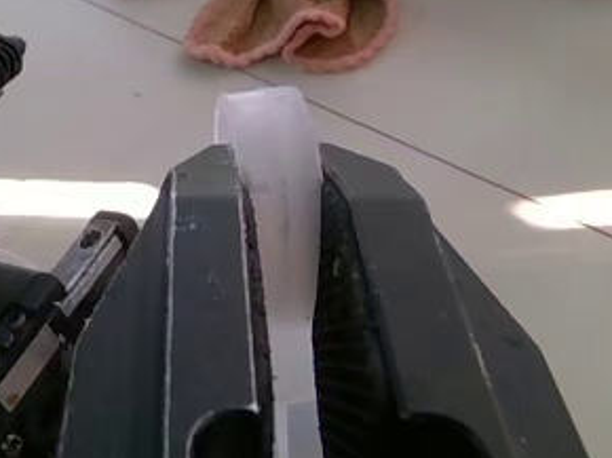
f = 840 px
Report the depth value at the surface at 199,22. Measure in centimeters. 51.7 centimeters.
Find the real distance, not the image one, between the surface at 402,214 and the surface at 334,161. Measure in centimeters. 1.3 centimeters.
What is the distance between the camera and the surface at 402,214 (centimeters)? 8.0 centimeters.
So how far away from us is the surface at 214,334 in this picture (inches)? 2.6 inches.
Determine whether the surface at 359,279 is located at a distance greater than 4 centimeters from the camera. Yes.
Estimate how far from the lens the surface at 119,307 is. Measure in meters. 0.069 meters.
